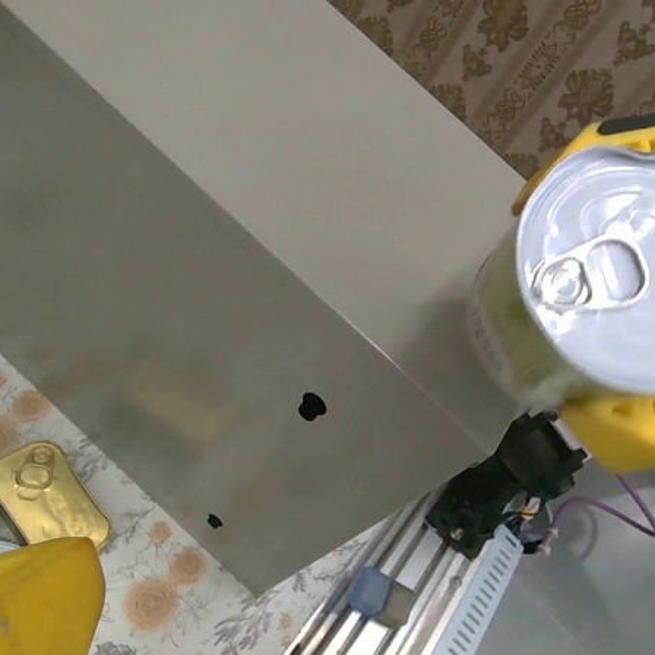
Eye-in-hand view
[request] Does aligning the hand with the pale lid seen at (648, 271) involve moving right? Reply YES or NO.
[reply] YES
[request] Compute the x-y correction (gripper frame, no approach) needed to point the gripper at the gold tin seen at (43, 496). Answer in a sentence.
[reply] Shift 255 mm left and 214 mm down.
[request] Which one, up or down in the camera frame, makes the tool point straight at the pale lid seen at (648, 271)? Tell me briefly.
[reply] Looks like up.
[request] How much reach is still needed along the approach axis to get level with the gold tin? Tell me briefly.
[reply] Approximately 267 mm.
